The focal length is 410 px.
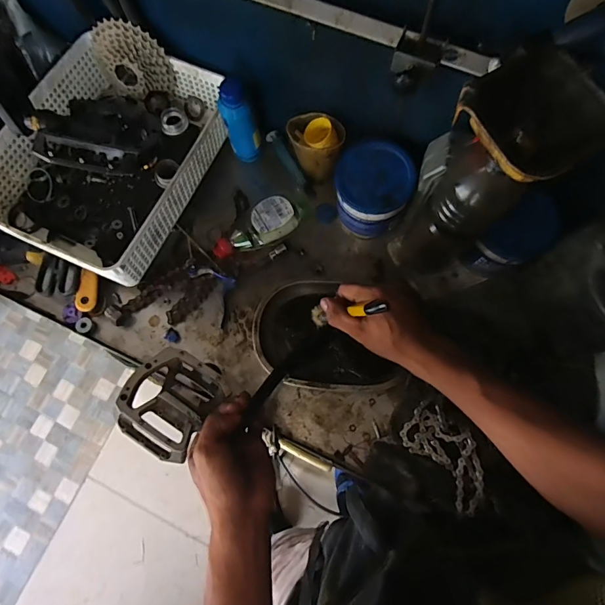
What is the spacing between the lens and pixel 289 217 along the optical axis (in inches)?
23.37

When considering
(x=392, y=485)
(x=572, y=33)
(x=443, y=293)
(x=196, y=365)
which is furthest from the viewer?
(x=443, y=293)

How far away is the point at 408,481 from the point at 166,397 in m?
0.308

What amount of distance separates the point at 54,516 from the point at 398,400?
134.4 centimetres

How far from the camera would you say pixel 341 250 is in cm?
61.6

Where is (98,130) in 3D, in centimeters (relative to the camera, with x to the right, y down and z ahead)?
(-18.9, -15.9, 37.6)

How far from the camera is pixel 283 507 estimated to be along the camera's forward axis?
128.4cm

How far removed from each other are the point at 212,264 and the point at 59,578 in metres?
1.273

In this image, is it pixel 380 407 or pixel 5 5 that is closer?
pixel 380 407

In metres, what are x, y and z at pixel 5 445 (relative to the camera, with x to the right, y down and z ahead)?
(-1.026, 0.493, 1.408)

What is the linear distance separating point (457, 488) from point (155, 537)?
116.2 cm

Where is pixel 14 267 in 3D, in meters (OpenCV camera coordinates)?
(-0.450, -0.055, 0.638)

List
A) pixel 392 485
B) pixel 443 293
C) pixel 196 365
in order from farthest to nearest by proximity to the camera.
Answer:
pixel 443 293 → pixel 392 485 → pixel 196 365

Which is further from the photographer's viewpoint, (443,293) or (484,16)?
(443,293)

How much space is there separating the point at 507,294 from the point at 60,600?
151.2 cm

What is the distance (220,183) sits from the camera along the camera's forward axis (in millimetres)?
662

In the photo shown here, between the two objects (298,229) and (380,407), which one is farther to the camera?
(298,229)

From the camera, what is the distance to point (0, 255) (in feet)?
2.109

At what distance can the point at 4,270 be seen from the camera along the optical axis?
63.4cm

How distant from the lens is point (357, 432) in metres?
0.546

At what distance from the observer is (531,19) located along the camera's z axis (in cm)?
34.3

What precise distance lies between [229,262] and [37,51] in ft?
1.547

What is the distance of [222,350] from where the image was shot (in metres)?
0.580
